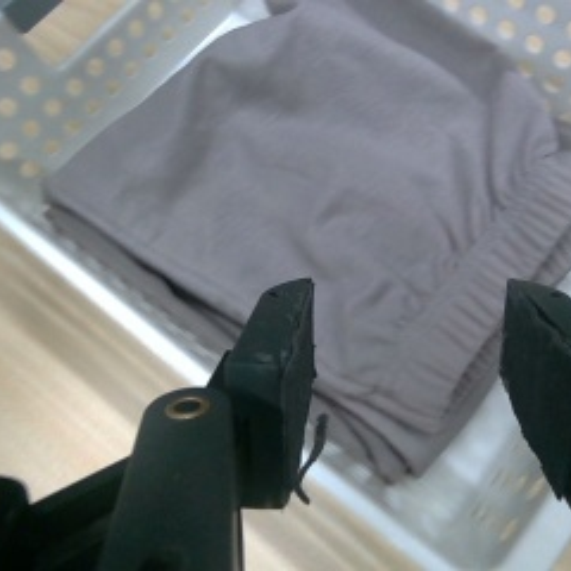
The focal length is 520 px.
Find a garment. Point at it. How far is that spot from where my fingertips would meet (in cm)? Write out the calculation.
Where the fingertips would meet: pixel (403, 315), depth ~ 11.2 cm
Garment: pixel (334, 177), depth ~ 24.7 cm
Forward = object depth - fingertip depth = 24.7 - 11.2 = 13.5 cm
Right of the fingertips ~ -2.3 cm
Down from the fingertips ~ -5.8 cm
Straight-line distance = sqrt(forward**2 + right**2 + down**2) = sqrt(13.5**2 + (-2.3)**2 + (-5.8)**2) = 14.9 cm
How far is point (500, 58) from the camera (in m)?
0.25
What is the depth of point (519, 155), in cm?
23.0
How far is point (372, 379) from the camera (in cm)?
20.7
